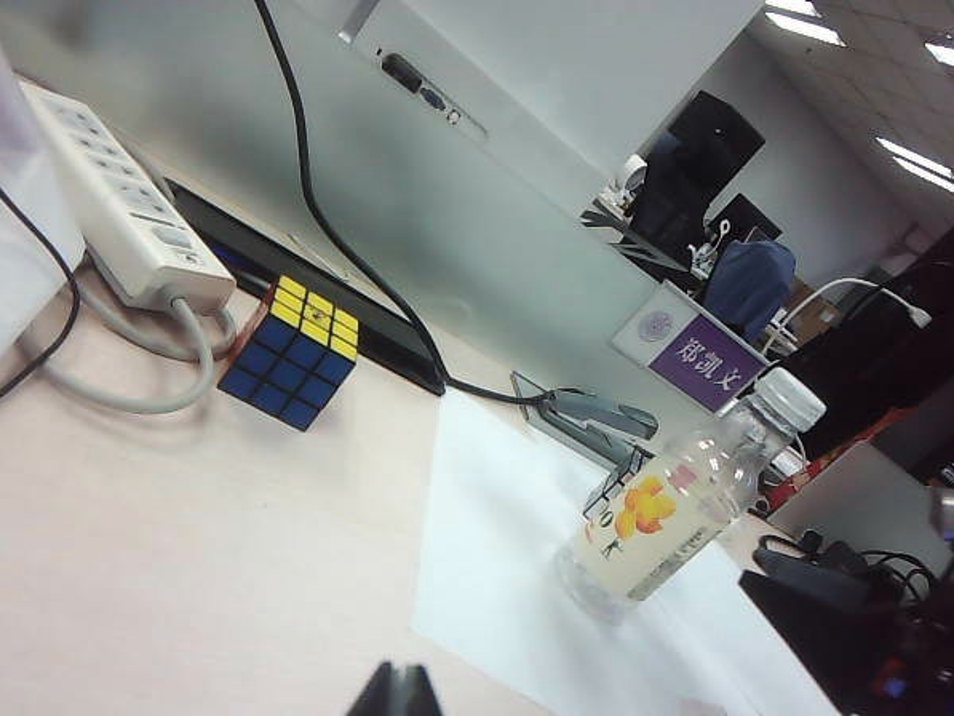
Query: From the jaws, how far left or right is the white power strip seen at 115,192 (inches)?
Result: left: 7.9 inches
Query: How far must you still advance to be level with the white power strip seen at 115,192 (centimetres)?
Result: 35.7 centimetres
